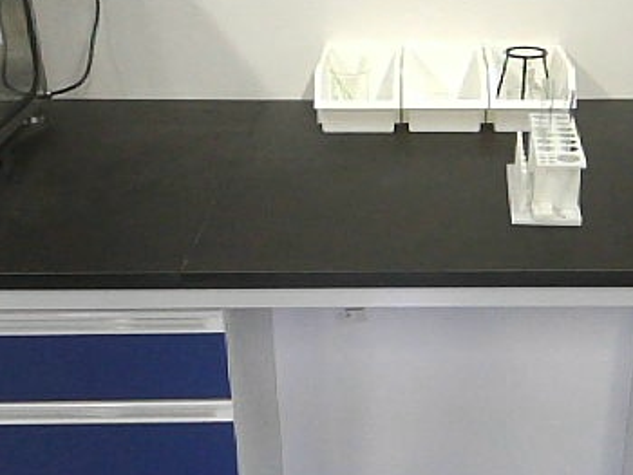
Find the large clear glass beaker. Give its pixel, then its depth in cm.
(348, 83), 172.4 cm
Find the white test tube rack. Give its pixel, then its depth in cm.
(545, 179), 126.2 cm
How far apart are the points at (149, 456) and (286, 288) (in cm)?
36.1
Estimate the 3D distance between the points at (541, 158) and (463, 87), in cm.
53.4
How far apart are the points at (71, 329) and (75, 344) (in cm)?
2.1
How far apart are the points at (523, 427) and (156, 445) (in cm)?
70.1
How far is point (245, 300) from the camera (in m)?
1.178
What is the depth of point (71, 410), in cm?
127.4
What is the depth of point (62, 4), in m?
1.739
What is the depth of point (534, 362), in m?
1.624
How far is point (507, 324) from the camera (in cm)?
159.1
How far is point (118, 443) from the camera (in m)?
1.291
